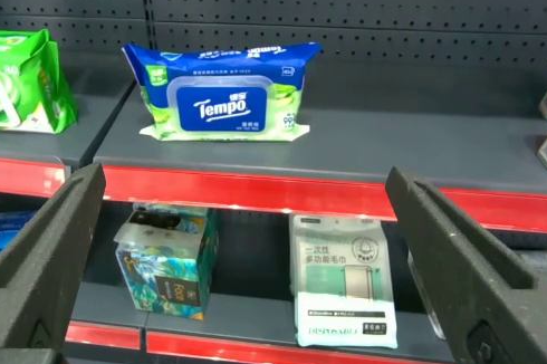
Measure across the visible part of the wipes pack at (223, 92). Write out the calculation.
Actual size ~ 17.2 cm
Edge pixels: (141, 93), (302, 92)
Apparent size = sqrt((302 - 141)**2 + (93 - 92)**2) = 161 px
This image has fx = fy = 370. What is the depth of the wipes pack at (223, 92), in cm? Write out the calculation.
Depth = focal length * actual size / apparent size = 370 * 17.2 / 161 = 39.5 cm
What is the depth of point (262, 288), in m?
0.731
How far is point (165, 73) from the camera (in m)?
0.373
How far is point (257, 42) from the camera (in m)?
0.588
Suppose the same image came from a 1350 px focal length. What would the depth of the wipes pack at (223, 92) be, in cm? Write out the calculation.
Depth = focal length * actual size / apparent size = 1350 * 17.2 / 161 = 144.2 cm
